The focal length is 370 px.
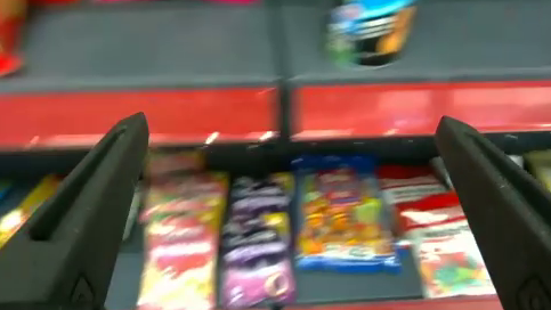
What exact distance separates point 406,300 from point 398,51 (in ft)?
1.424

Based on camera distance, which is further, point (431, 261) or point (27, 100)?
point (431, 261)

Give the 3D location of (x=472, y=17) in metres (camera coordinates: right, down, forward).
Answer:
(0.201, -0.139, 0.377)

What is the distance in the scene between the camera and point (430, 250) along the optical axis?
62.1 cm

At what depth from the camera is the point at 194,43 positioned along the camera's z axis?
0.333m

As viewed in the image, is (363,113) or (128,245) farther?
(128,245)

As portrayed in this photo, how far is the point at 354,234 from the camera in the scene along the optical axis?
0.628 m

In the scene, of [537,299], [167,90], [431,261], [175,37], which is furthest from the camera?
[431,261]

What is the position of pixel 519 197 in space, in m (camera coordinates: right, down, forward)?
(0.059, 0.010, 0.091)

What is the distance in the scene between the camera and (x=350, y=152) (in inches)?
29.75

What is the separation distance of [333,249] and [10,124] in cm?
47.4

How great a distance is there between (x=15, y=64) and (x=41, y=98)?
45 mm

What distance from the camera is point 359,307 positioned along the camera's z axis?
0.585 meters

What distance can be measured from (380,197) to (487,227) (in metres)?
0.602

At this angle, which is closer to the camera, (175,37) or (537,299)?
(537,299)

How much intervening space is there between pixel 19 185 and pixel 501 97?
856mm

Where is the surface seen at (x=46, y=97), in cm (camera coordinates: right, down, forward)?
(-17.9, -4.5, 28.6)

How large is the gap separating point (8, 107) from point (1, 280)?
0.282 meters

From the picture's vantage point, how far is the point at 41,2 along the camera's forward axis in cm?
40.5

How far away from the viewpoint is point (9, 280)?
0.222 feet

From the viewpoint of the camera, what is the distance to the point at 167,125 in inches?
11.38

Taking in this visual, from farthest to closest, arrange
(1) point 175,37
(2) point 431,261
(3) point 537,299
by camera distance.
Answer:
1. (2) point 431,261
2. (1) point 175,37
3. (3) point 537,299

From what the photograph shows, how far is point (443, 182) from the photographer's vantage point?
0.709 metres
